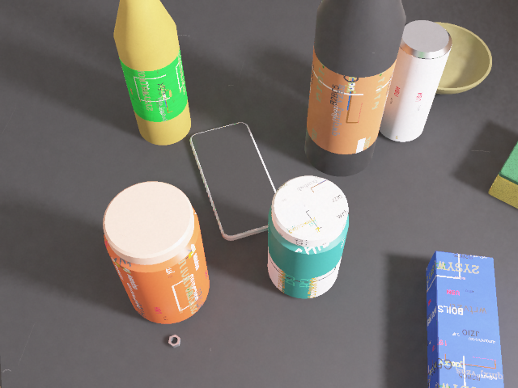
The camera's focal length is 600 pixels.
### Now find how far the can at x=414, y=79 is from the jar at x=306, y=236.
0.217 m.

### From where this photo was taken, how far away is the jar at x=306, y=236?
0.474 m.

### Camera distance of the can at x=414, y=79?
0.587 m.

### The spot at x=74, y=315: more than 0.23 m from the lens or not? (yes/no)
Yes.

